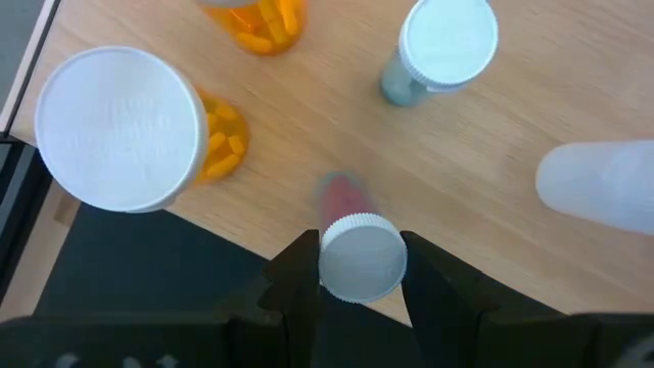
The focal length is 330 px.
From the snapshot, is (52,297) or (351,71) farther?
(52,297)

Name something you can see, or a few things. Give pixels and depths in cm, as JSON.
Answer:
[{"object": "pale white bottle", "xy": [599, 189], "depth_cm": 11.7}, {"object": "broad white cap", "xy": [121, 129], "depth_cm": 8.7}, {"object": "small blue-grey bottle", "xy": [439, 46], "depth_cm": 8.9}, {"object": "small pink bottle", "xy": [352, 240], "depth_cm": 9.2}]

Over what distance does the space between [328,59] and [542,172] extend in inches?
4.31

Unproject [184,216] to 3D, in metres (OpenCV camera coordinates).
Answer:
(-0.069, 0.014, 0.158)

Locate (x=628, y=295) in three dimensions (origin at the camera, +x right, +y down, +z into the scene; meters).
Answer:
(0.146, 0.053, 0.160)

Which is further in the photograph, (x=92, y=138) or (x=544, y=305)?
(x=544, y=305)

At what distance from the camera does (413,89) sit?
132 mm

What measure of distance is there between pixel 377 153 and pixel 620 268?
0.429ft

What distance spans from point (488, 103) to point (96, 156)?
0.152 metres

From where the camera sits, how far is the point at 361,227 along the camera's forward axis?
91mm

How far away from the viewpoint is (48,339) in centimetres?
3.5

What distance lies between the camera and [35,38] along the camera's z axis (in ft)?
0.490

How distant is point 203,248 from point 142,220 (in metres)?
0.041

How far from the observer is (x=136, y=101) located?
8.6 centimetres

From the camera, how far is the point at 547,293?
0.160m

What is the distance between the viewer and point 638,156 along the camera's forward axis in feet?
0.355

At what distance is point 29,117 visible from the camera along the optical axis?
0.151 meters

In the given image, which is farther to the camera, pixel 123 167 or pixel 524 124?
pixel 524 124
